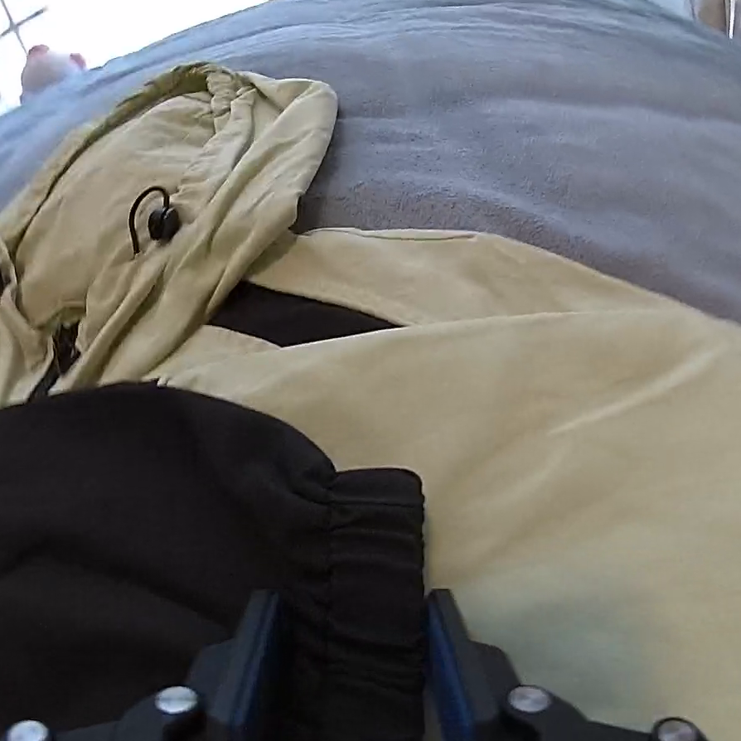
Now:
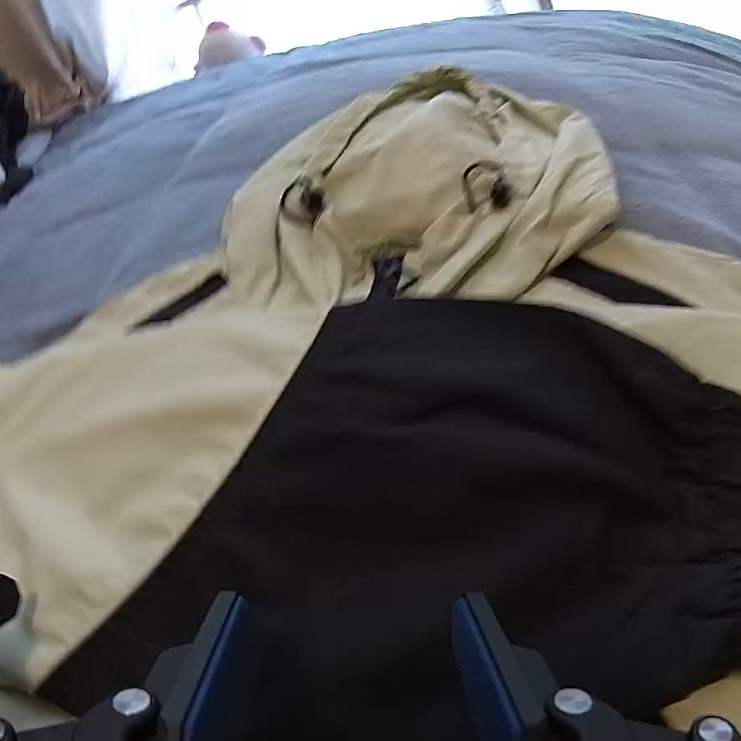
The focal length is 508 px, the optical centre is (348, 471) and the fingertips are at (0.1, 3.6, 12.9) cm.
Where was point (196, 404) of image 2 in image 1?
out of view
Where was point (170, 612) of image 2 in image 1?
out of view
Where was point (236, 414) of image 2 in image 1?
out of view
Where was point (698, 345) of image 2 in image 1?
[371, 395]
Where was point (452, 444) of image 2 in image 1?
[19, 601]
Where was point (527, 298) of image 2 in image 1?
[161, 368]
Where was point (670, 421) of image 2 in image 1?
[281, 547]
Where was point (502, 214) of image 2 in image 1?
[164, 249]
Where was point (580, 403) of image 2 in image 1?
[173, 532]
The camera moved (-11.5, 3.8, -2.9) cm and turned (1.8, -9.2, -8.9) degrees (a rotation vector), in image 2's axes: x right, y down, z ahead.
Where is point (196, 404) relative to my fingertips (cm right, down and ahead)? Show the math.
Same point in image 1: out of view, so can't triangulate
Estimated depth: about 21.0 cm
Right of the camera: about -6.5 cm
Down from the camera: about -2.8 cm
Offset = (right, down, depth) - fingertips = (-6.5, -2.8, 21.0) - (0.1, 3.6, 12.9) = (-6.6, -6.4, 8.1) cm
Between the fingers? no
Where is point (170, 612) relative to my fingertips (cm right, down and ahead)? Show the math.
Same point in image 1: out of view, so can't triangulate
Estimated depth: about 16.3 cm
Right of the camera: about -6.2 cm
Down from the camera: about 4.9 cm
Offset = (right, down, depth) - fingertips = (-6.2, 4.9, 16.3) - (0.1, 3.6, 12.9) = (-6.3, 1.3, 3.4) cm
Between the fingers? no
